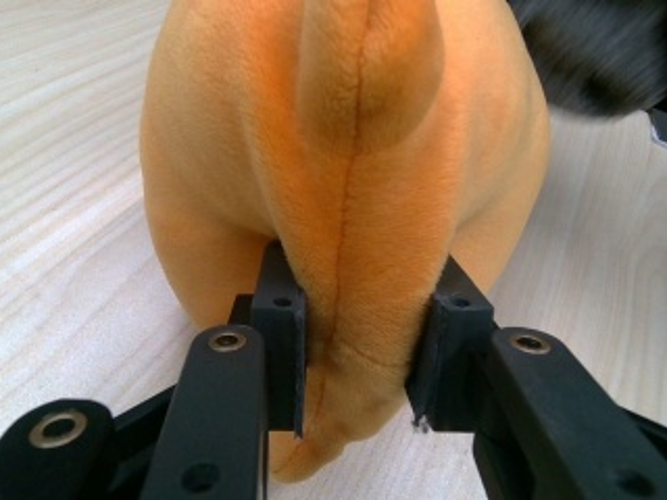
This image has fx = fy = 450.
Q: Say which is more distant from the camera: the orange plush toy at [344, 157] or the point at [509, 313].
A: the point at [509, 313]
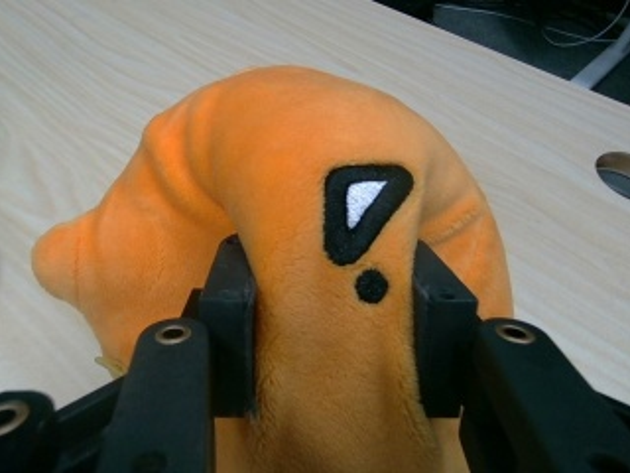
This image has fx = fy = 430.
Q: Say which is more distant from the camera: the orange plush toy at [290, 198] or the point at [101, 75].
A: the point at [101, 75]
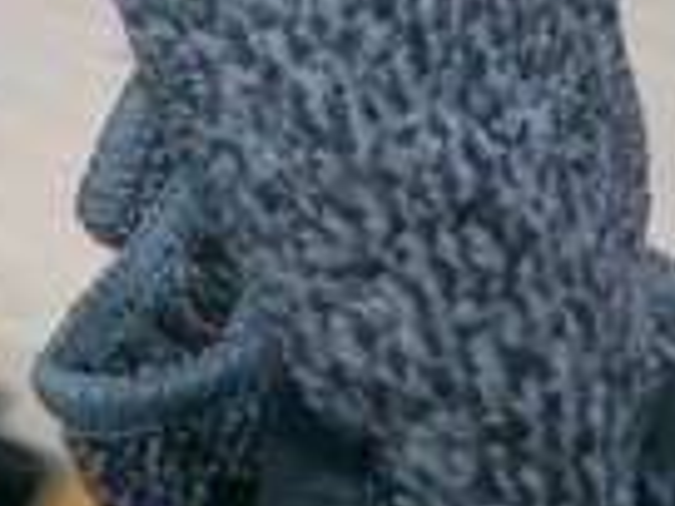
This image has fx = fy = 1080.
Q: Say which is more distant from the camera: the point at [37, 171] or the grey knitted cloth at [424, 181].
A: the point at [37, 171]
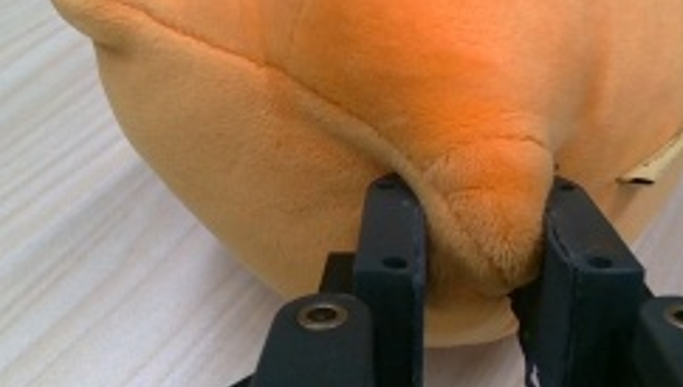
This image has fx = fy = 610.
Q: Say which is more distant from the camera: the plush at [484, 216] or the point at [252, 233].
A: the point at [252, 233]
